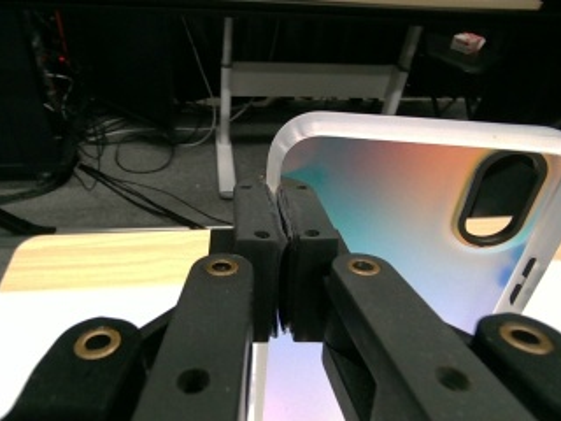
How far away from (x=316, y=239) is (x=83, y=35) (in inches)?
70.50

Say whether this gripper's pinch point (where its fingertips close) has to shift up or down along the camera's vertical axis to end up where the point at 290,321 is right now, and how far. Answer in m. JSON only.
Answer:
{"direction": "down", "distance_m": 0.020}

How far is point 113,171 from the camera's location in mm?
1489

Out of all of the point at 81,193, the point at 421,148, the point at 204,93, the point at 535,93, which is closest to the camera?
the point at 421,148

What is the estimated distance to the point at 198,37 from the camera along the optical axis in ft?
5.05

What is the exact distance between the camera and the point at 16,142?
4.157 ft

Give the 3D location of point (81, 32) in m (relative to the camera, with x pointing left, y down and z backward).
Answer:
(0.824, -0.739, -1.485)

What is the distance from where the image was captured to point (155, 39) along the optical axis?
1.39 meters

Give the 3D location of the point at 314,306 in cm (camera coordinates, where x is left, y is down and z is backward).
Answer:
(-0.8, 2.2, -8.8)

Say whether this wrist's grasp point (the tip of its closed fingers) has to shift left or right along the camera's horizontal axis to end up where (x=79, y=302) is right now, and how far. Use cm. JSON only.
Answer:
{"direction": "left", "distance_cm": 18.4}

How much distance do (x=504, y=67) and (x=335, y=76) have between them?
0.59 metres

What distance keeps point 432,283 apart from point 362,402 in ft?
0.39

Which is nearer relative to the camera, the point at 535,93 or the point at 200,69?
the point at 535,93

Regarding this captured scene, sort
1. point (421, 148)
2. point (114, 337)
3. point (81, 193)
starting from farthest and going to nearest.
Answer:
point (81, 193), point (421, 148), point (114, 337)

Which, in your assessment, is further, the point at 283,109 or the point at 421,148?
the point at 283,109

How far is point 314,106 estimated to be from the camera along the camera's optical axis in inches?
82.99

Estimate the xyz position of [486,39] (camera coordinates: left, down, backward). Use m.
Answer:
(-0.941, -0.787, -1.833)

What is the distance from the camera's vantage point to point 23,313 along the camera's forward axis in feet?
1.04

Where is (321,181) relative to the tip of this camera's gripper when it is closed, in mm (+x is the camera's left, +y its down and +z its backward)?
(-15, -17, -28)

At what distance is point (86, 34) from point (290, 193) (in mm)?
1744

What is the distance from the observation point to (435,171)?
14.2 centimetres

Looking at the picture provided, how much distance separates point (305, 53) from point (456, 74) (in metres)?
0.84

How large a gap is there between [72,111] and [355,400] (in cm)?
182.5

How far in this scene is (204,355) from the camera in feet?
0.18

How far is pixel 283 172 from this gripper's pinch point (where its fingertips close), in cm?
3.0

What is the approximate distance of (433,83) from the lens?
6.797ft

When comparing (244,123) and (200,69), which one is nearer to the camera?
(200,69)
